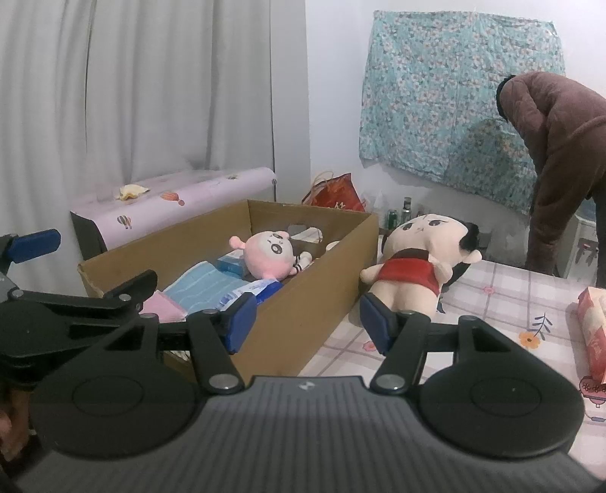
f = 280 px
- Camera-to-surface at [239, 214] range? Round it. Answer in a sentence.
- The distance between the lens and the surface at [239, 214] is 0.5 m.
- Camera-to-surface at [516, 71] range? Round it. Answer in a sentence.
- The distance between the lens and the surface at [516, 71] is 1.0 m.
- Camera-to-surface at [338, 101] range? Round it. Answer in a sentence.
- The distance between the lens and the surface at [338, 101] is 1.5 m.
